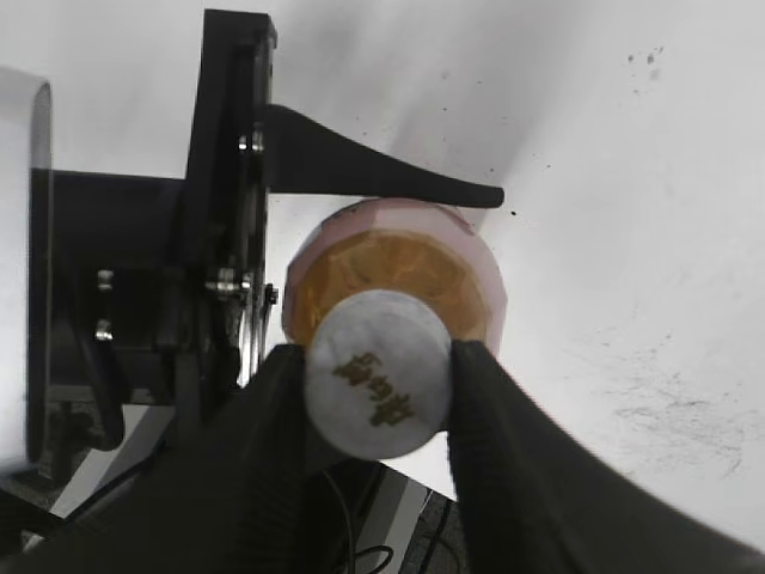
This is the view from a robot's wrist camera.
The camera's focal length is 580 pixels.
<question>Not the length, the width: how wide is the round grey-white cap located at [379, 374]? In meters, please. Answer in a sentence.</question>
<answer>The real-world width of the round grey-white cap located at [379, 374] is close to 0.027 m.</answer>
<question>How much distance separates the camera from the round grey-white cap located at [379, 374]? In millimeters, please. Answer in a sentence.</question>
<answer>The round grey-white cap located at [379, 374] sits 106 mm from the camera.</answer>
